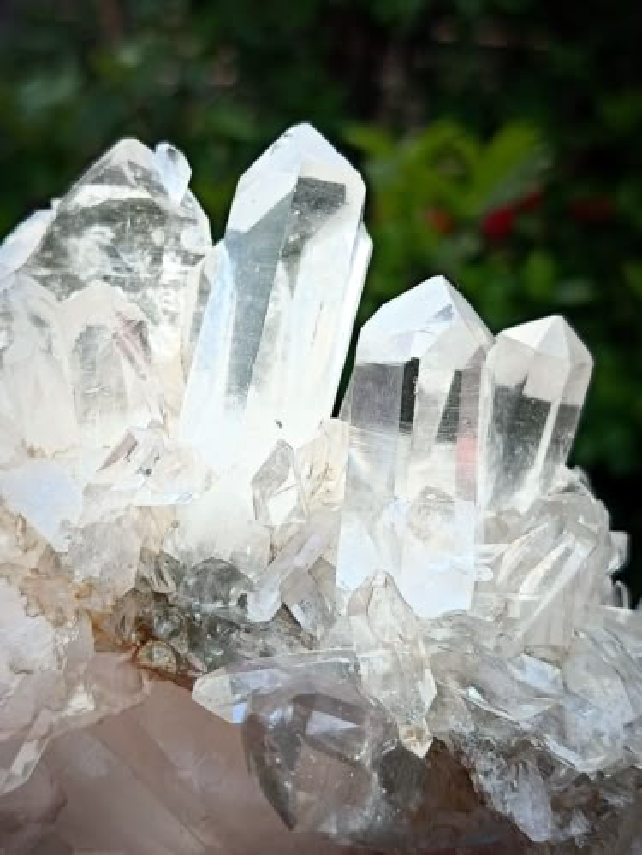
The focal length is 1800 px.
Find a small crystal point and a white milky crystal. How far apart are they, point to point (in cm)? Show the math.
Small crystal point: at (278, 303), depth ≈ 23.0 cm
White milky crystal: at (416, 448), depth ≈ 22.3 cm
Difference in the image plane ≈ 2.5 cm
Depth difference = 23.0 - 22.3 = 0.7 cm
Distance = √(difference in the image plane² + depth difference²) = √(2.5² + 0.7²) = 2.6 cm
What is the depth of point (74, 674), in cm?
21.3
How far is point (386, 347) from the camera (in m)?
0.220
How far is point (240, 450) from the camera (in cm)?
22.7
